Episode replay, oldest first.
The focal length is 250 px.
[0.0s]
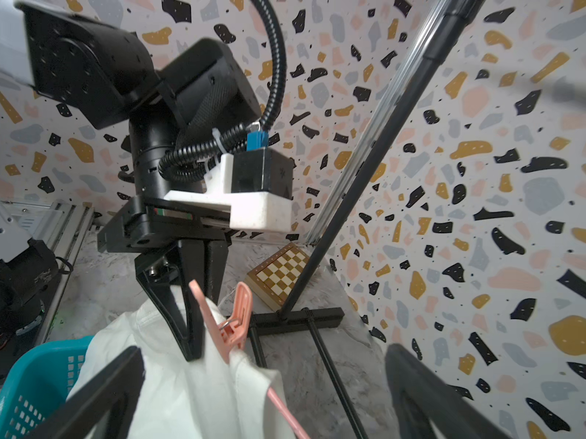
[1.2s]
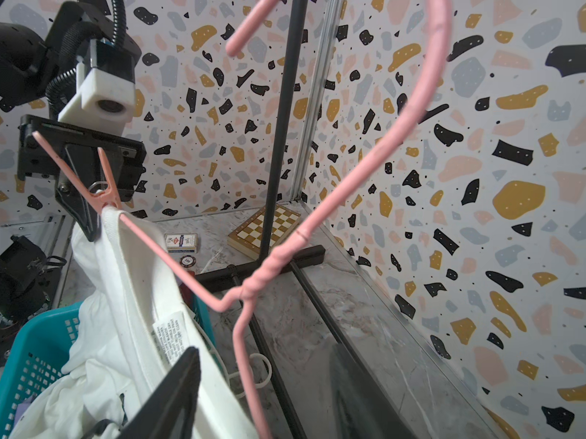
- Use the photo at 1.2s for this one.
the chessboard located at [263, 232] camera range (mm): 559
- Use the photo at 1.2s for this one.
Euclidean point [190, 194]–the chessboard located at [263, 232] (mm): 386
